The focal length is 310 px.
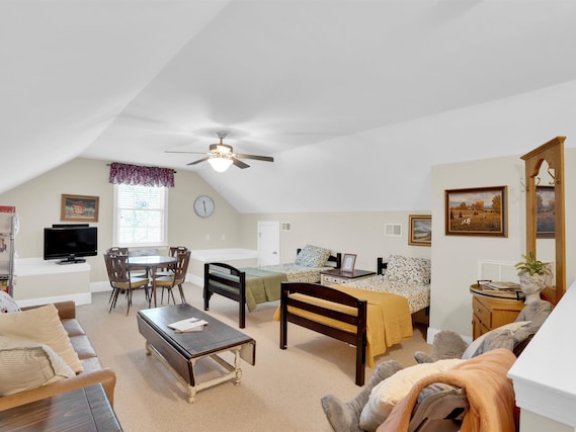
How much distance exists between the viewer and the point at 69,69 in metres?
1.42

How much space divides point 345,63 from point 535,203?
1.92m

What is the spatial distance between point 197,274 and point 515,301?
18.9 ft

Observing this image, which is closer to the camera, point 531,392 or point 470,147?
point 531,392

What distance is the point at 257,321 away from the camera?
4471 millimetres

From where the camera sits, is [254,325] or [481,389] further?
[254,325]

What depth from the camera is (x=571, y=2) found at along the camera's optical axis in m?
1.57

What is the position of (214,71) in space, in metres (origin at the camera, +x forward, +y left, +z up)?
(2.34, 0.55, 1.09)

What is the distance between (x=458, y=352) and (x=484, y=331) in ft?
1.51

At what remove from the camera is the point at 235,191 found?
7057mm

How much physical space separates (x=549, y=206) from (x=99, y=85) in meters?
3.51

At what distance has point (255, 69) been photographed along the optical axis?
7.51ft

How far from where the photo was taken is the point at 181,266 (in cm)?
498

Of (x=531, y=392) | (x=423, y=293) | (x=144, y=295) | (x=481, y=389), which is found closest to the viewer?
(x=531, y=392)

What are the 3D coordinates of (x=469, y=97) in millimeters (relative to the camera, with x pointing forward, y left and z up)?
(2684, -1562, 1020)

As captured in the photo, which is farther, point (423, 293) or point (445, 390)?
point (423, 293)

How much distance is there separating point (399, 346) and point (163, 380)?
2527mm

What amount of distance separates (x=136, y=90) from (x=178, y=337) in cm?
205

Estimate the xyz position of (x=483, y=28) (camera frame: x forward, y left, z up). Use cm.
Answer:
(178, -112, 107)

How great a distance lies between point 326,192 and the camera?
5.35m

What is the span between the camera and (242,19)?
1.72m

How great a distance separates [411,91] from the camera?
2.62 meters

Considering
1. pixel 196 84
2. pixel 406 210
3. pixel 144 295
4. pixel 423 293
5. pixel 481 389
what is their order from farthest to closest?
1. pixel 144 295
2. pixel 406 210
3. pixel 423 293
4. pixel 196 84
5. pixel 481 389
